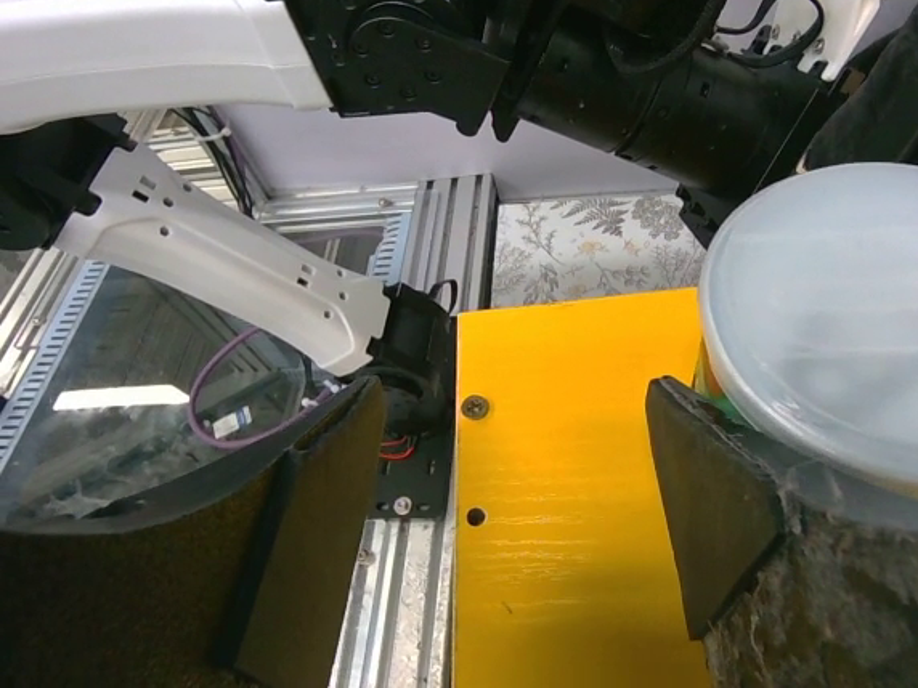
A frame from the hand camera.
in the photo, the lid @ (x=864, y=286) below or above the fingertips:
Above.
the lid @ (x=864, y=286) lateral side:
Right.
